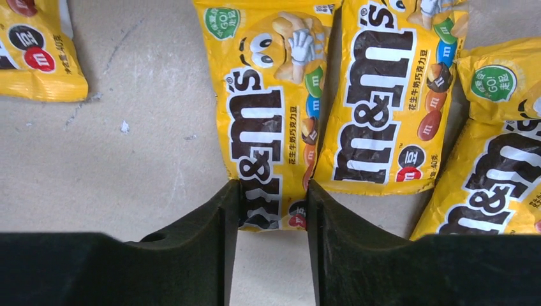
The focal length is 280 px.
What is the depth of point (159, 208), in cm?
15.8
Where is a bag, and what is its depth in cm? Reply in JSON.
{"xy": [42, 76], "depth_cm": 13.4}
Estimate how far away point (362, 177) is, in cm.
13.6
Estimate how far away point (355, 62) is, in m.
0.119
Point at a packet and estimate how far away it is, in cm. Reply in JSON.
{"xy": [402, 37], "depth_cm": 11.6}
